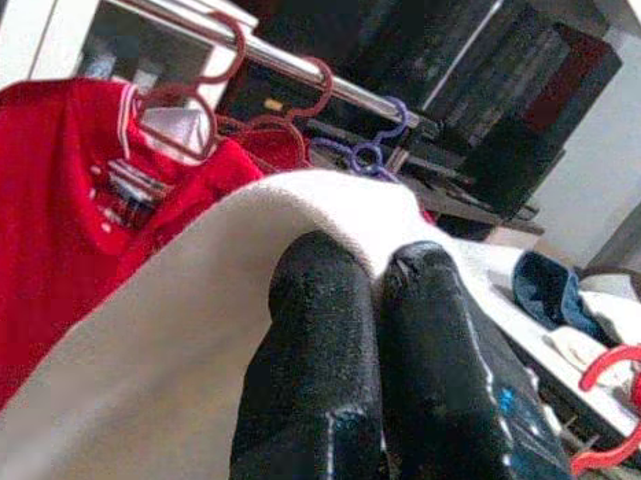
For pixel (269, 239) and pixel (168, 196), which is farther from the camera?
pixel (168, 196)
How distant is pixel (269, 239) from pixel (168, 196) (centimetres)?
around 48.9 centimeters
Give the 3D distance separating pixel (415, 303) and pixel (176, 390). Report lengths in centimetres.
around 6.1 centimeters
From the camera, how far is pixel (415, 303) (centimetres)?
around 7.2 centimeters
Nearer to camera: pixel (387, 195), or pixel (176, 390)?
pixel (387, 195)
